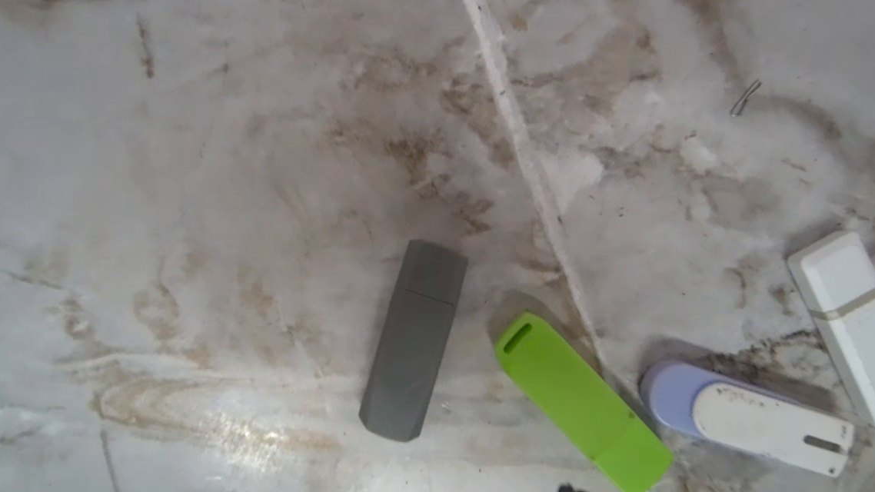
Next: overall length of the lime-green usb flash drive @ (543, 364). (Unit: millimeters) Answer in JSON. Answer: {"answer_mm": 58}
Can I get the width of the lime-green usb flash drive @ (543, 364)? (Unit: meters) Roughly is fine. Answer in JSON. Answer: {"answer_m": 0.02}
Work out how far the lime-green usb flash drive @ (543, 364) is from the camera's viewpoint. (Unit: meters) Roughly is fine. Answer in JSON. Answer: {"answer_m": 0.15}
